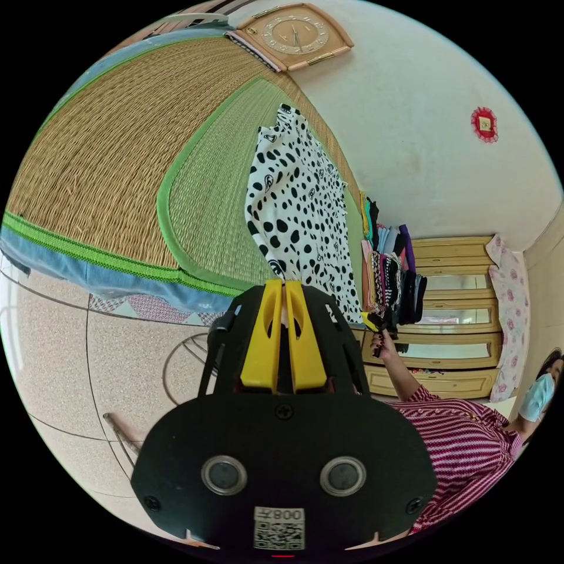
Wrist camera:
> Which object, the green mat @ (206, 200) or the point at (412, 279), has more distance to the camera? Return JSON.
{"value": "point at (412, 279)"}
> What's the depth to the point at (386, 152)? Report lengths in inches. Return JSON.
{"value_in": 30.0}
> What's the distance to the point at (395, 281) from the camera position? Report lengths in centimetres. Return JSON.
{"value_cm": 89.7}
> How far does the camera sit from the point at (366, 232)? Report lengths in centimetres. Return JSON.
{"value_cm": 116.0}
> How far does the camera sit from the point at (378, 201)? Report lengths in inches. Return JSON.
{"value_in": 50.1}
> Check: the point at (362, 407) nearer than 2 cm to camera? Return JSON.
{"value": false}
